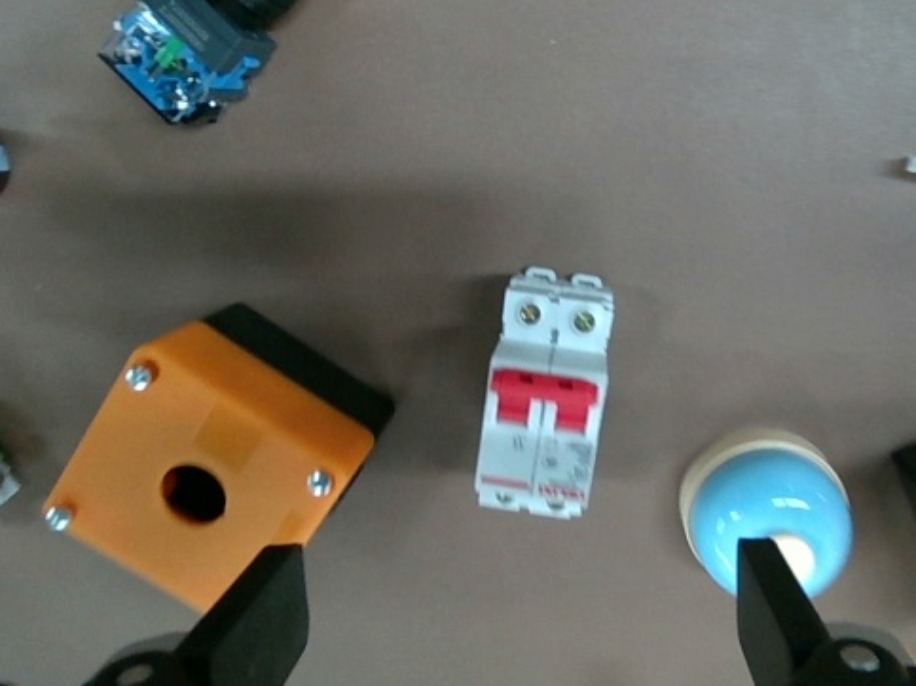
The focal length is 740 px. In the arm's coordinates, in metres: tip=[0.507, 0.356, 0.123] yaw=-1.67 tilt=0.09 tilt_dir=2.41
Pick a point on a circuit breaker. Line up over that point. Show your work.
Circuit breaker: pixel (549, 395)
Spot straight below the gripper: (542, 447)
Error right in the image ≈ 0.002 m
Error up in the image ≈ 0.017 m
Image right, in the arm's axes = (cos(yaw), sin(yaw)) = (cos(-1.67), sin(-1.67)) = (-0.099, -0.995)
Image up, in the arm's axes = (-sin(yaw), cos(yaw)) = (0.995, -0.099)
Move = error right × image right + error up × image up = 0.002 × (-0.099, -0.995) + 0.017 × (0.995, -0.099) = (0.017, -0.004) m
Target = tip + move = (0.507, 0.356) + (0.017, -0.004) = (0.524, 0.352) m
Length of the move = √(0.017² + (-0.004)²) = 0.017 m
Lined up before moving (within 0.02 m)? 0.017 < 0.02, so yes
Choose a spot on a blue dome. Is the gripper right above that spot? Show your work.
Blue dome: pixel (767, 512)
Spot straight below the gripper: (542, 447)
Error right in the image ≈ 0.074 m
Error up in the image ≈ -0.037 m
Image right, in the arm's axes = (cos(yaw), sin(yaw)) = (cos(-1.67), sin(-1.67)) = (-0.099, -0.995)
Image up, in the arm's axes = (-sin(yaw), cos(yaw)) = (0.995, -0.099)
Move = error right × image right + error up × image up = 0.074 × (-0.099, -0.995) + (-0.037) × (0.995, -0.099) = (-0.044, -0.070) m
Target = tip + move = (0.507, 0.356) + (-0.044, -0.070) = (0.463, 0.286) m
Length of the move = √((-0.044)² + (-0.070)²) = 0.083 m
Lined up (within 0.02 m)? 0.083 ≥ 0.02, so no
